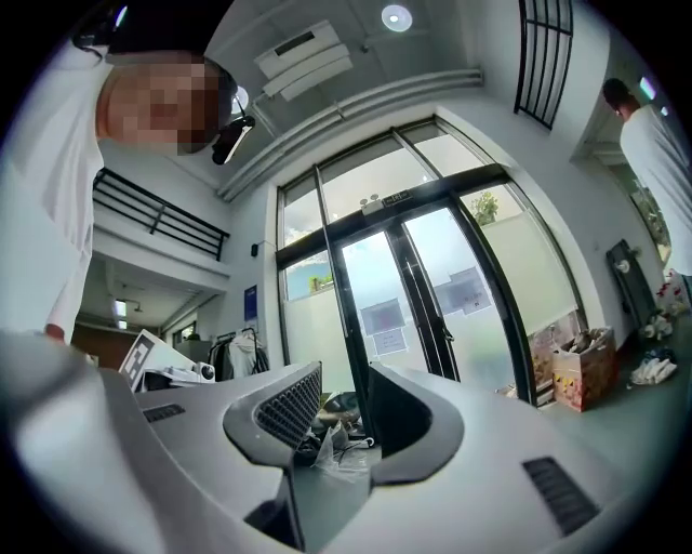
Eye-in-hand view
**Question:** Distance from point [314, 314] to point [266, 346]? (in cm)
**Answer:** about 70cm

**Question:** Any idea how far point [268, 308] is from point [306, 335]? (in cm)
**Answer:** about 60cm

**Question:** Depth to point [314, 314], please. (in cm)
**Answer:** about 202cm

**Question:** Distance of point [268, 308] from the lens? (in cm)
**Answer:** about 199cm

